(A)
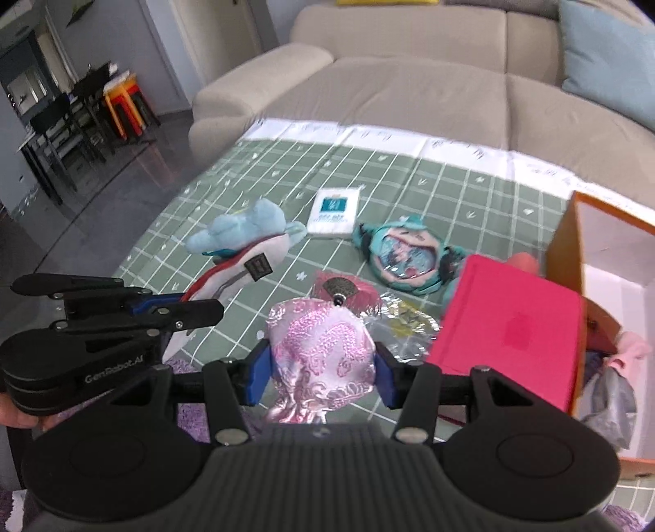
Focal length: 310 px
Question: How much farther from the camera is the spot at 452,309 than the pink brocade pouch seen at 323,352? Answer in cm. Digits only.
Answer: 8.5

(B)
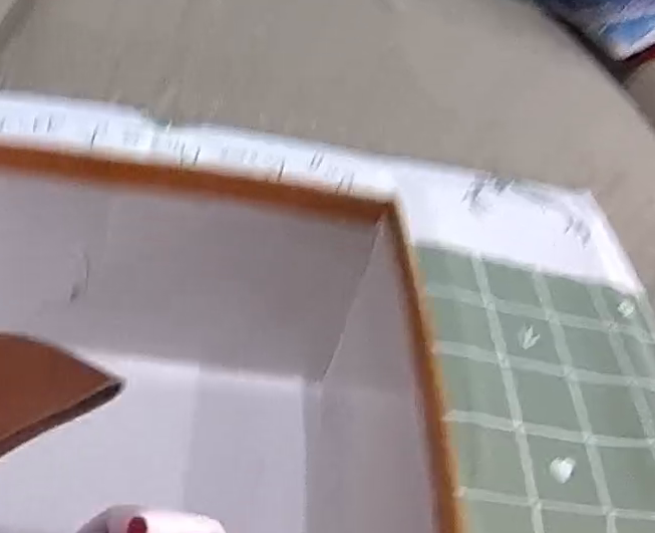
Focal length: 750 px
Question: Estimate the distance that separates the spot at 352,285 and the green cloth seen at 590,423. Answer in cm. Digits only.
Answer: 17.4

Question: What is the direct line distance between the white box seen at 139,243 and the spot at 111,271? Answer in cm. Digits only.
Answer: 2.0

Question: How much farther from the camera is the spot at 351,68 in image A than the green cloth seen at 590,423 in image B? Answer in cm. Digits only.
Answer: 52.2

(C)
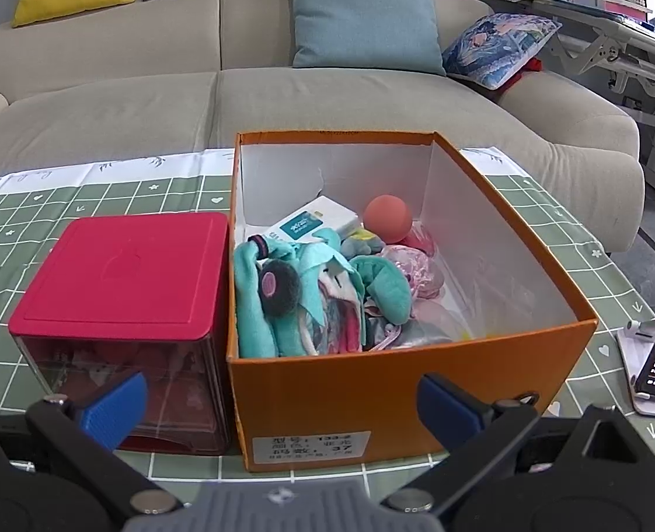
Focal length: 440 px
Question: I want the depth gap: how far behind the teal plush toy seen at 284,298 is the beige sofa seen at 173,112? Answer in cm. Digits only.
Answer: 56.9

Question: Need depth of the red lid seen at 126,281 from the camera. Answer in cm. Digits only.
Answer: 22.1

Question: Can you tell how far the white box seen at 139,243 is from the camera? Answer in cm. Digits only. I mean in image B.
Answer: 30.3

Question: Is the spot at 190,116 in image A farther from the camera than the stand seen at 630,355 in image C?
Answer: yes

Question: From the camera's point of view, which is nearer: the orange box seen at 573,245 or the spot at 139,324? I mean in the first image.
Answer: spot at 139,324

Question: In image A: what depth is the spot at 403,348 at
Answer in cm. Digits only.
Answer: 32.5

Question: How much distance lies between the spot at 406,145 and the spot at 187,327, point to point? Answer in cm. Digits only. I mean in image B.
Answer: 31.9

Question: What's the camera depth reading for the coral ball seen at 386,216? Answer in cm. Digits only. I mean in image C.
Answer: 43.3

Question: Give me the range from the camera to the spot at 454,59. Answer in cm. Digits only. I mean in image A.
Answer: 86.6

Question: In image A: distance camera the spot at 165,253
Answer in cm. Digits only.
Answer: 50.2

